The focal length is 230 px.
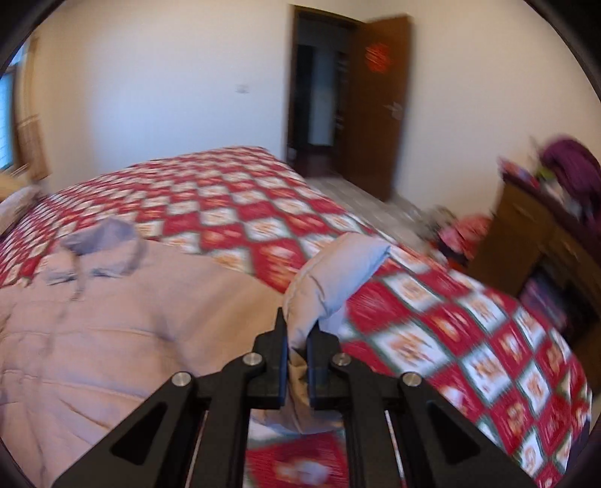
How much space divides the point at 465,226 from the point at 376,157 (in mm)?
1275

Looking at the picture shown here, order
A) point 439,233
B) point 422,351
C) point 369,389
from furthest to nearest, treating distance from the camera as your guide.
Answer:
point 439,233 → point 422,351 → point 369,389

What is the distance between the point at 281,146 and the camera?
2.19m

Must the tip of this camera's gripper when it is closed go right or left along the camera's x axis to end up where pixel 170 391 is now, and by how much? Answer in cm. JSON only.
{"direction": "left", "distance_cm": 4.1}

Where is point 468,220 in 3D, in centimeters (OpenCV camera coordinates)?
(109.6, -21.6, 112.7)

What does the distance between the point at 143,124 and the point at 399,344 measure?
2325 millimetres

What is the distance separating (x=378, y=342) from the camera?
0.884ft

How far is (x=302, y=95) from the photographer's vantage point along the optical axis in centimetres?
316.7

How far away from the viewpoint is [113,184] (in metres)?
0.82

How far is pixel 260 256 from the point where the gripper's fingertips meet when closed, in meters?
0.29

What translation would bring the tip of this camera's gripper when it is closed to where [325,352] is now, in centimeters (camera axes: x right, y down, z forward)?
(1.1, 0.2, -4.5)

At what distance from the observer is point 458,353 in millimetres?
234

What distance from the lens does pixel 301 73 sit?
115.49 inches

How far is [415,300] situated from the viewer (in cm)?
32.7

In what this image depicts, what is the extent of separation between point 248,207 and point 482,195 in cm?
161.6

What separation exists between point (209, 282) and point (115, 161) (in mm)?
2163

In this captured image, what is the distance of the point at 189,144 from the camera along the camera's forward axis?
1.80 metres

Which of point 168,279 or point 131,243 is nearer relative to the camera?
point 168,279

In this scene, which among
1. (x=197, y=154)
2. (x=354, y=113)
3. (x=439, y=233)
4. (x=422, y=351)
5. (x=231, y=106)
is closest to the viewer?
(x=422, y=351)

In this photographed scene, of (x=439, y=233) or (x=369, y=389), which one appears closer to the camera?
(x=369, y=389)

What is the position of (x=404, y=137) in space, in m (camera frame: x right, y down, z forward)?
(1.020, -1.080, 1.739)

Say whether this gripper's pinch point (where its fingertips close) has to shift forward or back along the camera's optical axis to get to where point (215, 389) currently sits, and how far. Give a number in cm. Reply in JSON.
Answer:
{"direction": "back", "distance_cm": 6.7}

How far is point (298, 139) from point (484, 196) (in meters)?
3.17

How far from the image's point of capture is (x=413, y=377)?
6.3 cm

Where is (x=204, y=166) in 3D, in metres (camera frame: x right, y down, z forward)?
(-0.392, -0.392, 0.908)

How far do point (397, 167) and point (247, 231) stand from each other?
1.99 meters

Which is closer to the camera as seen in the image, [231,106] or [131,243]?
[131,243]
